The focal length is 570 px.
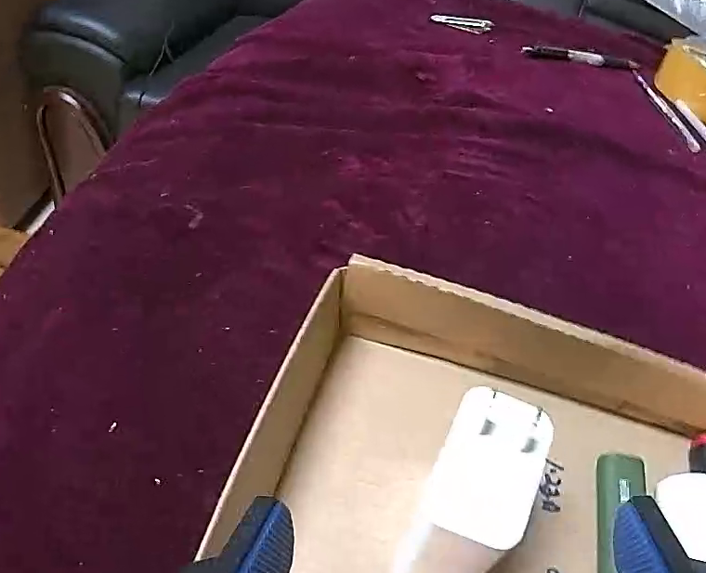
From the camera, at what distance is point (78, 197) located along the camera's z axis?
274 mm

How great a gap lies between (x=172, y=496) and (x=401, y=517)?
0.08m

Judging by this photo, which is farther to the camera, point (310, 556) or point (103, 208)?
point (103, 208)

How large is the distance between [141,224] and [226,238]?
0.04 m

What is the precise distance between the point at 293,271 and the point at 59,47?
1.08 metres

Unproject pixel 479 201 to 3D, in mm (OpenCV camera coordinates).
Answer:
(69, -48, 310)

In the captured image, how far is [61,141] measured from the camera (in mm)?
1163

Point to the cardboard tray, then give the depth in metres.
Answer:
(313, 330), 0.199 metres

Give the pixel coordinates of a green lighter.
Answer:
(611,523)

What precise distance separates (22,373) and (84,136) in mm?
1105

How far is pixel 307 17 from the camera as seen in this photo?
17.94 inches

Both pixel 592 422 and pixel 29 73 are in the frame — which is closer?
pixel 592 422

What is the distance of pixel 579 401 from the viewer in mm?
223

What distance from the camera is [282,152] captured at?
1.030ft

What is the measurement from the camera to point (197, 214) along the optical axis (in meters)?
0.27

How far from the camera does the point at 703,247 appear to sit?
0.32m

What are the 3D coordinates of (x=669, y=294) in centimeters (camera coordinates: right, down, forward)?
(17.3, 0.1, 28.1)

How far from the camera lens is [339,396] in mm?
215
